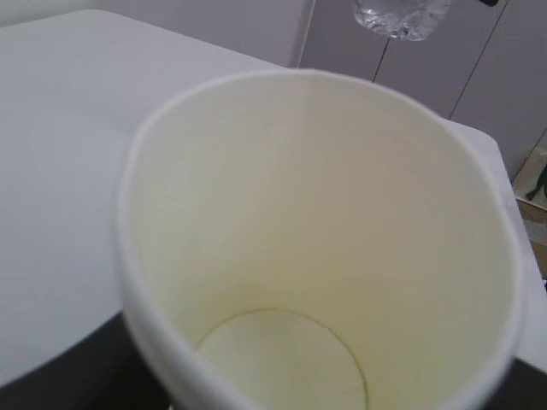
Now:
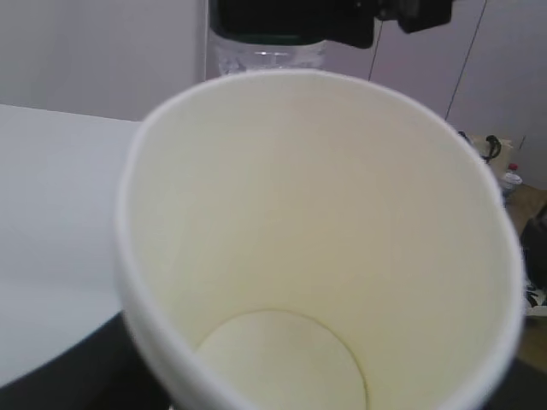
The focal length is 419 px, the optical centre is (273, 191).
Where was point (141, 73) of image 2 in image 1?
[252, 33]
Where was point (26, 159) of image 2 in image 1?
[181, 72]
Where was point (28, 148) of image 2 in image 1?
[182, 64]
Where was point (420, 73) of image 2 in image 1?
[525, 83]
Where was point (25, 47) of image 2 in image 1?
out of view
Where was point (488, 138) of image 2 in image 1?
out of view
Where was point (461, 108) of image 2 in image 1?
out of view
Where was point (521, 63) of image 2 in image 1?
out of view
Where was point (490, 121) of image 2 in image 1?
out of view
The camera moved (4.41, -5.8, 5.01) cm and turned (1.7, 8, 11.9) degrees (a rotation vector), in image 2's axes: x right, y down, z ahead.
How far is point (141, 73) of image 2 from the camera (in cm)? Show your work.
Same point in image 1: (252, 33)
Lens distortion: small
Without the rotation = (252, 33) rotated by (-1.7, -8, -11.9) degrees = (162, 58)
Parallax in x = 162 - 141 = 21 px
Pixels from centre = 162 - 273 = -111 px
Depth = (focal length × move right - pixels from centre × move ahead) / parallax = (419 × 4.41 - (-111) × 5.01) / 21 = (1847.79 - (-556.11)) / 21 = 2403.9 / 21 = 114.5 cm
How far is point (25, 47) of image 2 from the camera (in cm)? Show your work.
Same point in image 1: out of view, so can't triangulate
Depth by eye ≈ 72.7 cm
